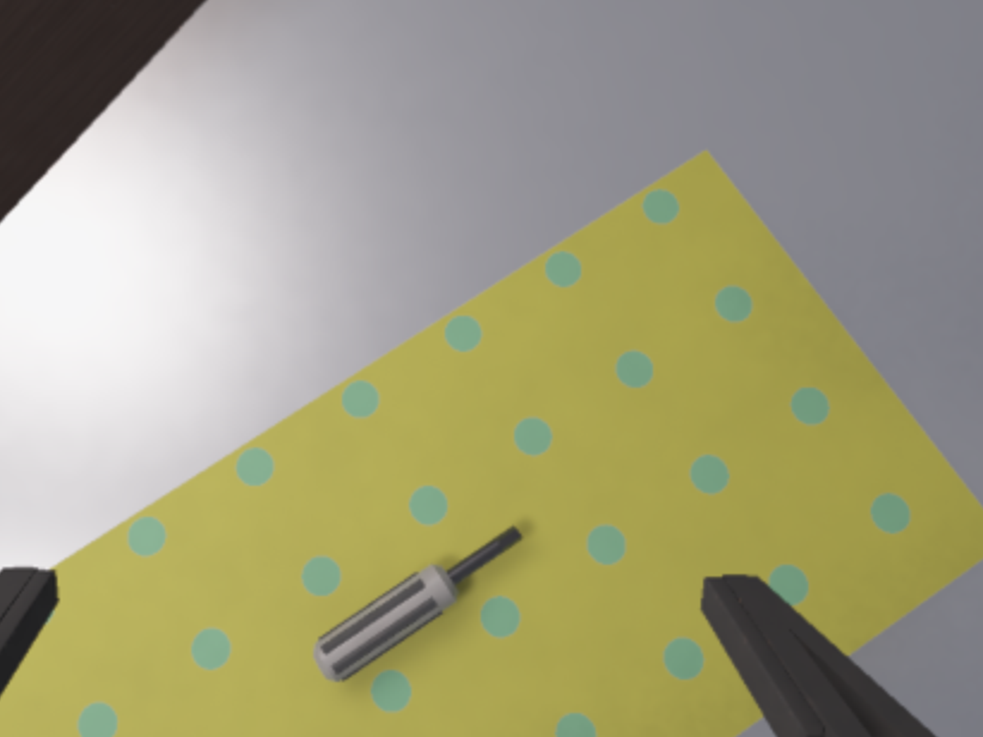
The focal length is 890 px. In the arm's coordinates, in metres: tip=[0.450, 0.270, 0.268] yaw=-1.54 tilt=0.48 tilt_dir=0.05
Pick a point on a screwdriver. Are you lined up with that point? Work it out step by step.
Screwdriver: at (400, 613)
Where the gripper would land: (386, 529)
Error right in the picture ≈ 0.006 m
Error up in the picture ≈ -0.033 m
Picture right, in the arm's axes = (cos(yaw), sin(yaw)) = (cos(-1.54), sin(-1.54)) = (0.031, -1.000)
Picture up, in the arm's axes = (-sin(yaw), cos(yaw)) = (1.000, 0.031)
Move = error right * picture right + error up * picture up = 0.006 * (0.031, -1.000) + (-0.033) * (1.000, 0.031) = (-0.033, -0.007) m
Goal = tip + move = (0.450, 0.270) + (-0.033, -0.007) = (0.417, 0.263) m
Length of the move = sqrt((-0.033)^2 + (-0.007)^2) = 0.034 m
Lined up (within 0.02 m)? 0.034 >= 0.02, so no
